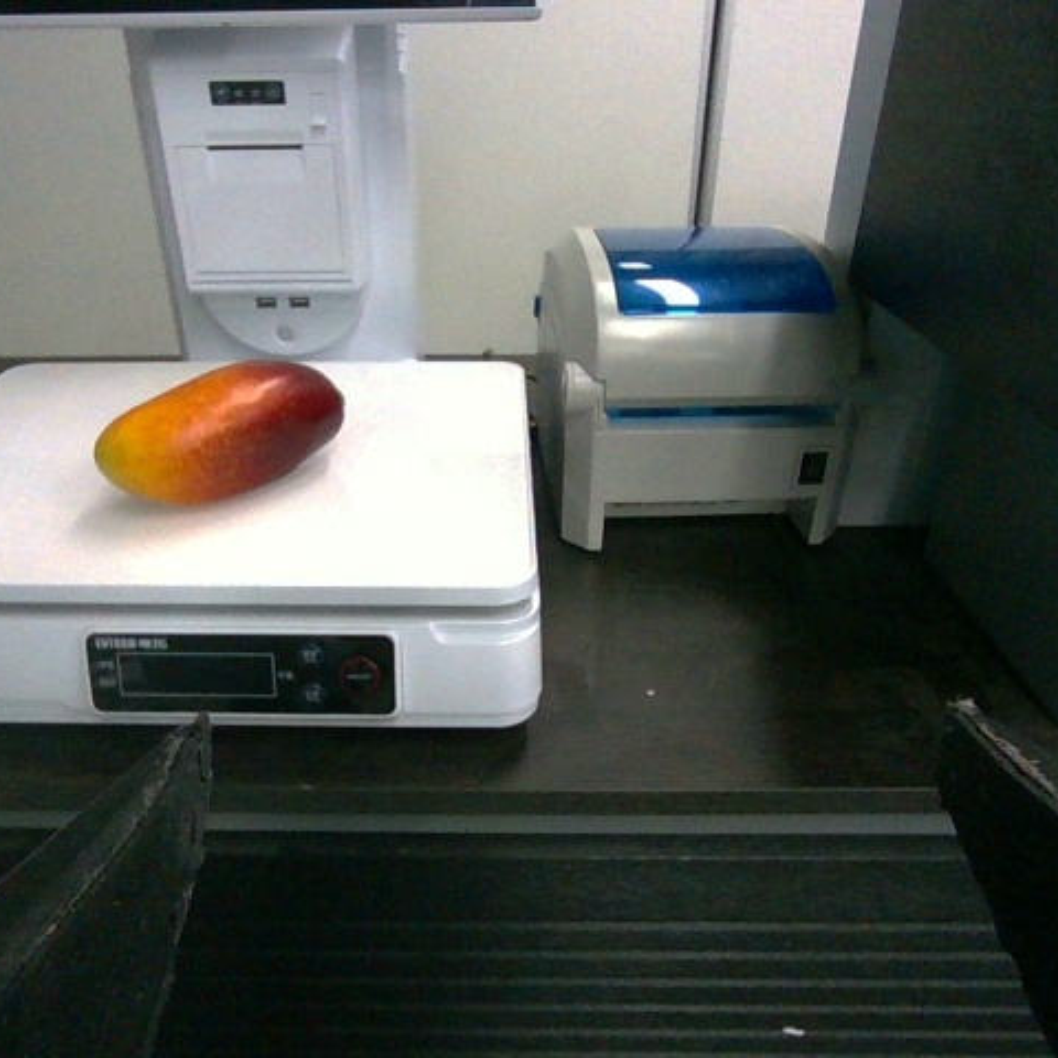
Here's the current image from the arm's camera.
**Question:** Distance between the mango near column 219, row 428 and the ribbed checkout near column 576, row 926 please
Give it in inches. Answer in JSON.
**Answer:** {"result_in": 11.2}

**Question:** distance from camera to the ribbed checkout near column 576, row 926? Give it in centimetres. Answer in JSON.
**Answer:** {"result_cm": 41.9}

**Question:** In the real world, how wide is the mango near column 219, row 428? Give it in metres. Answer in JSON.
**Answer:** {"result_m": 0.058}

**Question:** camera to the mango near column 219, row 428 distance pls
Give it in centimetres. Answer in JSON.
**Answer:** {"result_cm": 40.2}

